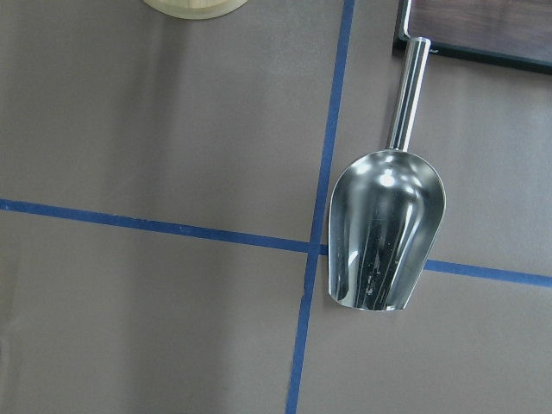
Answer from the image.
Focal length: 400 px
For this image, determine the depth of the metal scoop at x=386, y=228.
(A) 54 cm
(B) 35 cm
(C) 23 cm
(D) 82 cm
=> (B) 35 cm
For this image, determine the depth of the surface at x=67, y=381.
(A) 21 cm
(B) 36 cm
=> (B) 36 cm
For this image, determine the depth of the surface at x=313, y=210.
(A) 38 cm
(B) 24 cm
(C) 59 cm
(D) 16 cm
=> (A) 38 cm
